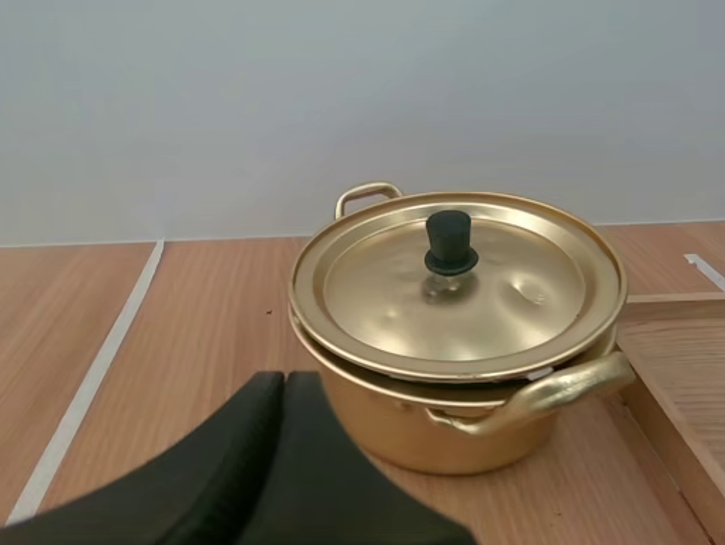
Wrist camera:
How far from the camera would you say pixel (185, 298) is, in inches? 16.4 in
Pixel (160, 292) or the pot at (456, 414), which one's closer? The pot at (456, 414)
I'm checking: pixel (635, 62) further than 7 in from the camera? Yes
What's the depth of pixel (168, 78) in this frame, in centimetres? 41.9 cm
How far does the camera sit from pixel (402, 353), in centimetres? 24.8 cm
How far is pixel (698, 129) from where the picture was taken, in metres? 0.464 m
